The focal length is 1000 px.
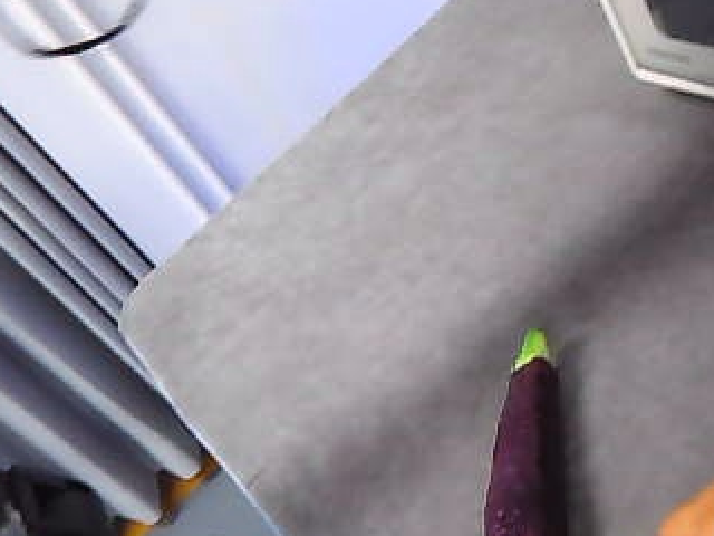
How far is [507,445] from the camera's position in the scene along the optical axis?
0.57 metres

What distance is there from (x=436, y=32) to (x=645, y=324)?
1.539 feet

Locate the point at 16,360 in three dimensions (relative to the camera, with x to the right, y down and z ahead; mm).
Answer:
(-565, 155, 1688)

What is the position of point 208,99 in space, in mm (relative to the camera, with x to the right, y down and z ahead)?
(-236, -268, 1639)

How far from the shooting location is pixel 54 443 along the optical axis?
1.74 metres

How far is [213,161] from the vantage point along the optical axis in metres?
1.70

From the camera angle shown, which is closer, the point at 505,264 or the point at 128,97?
the point at 505,264

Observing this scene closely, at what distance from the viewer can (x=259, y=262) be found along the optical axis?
88.7 cm

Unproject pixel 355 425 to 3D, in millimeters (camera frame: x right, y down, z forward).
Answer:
(-1, 109, 690)

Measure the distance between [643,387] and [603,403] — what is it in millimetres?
25

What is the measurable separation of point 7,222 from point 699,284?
1.26 metres

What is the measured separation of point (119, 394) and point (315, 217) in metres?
1.04

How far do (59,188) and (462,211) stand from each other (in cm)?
99.9

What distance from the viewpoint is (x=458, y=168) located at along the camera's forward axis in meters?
0.83

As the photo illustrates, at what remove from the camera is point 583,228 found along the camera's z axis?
2.304 feet

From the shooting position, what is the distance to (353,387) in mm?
717

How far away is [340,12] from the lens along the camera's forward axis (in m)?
1.64

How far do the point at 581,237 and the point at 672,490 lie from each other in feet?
0.72

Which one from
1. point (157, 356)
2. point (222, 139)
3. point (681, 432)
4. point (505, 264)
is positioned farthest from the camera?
point (222, 139)

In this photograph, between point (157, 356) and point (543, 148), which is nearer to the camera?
point (543, 148)

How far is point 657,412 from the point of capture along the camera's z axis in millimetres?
569

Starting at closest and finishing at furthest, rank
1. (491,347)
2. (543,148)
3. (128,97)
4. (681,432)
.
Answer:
1. (681,432)
2. (491,347)
3. (543,148)
4. (128,97)

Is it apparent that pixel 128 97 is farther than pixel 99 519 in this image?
Yes
